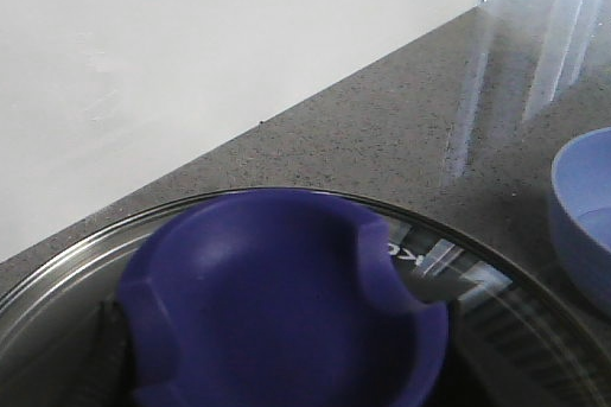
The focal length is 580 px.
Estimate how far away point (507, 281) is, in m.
0.179
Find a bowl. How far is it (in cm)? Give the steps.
Location: (603, 171)
Endpoints: (602, 129), (602, 310)
Size in pixels = 310 − 129 = 181 px
Actual size ≈ 11.1 cm
Distance = focal length × actual size ÷ size in pixels = 580 × 11.1 ÷ 181 = 35.6 cm
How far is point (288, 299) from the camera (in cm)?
10.1
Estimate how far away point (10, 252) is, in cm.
38.4
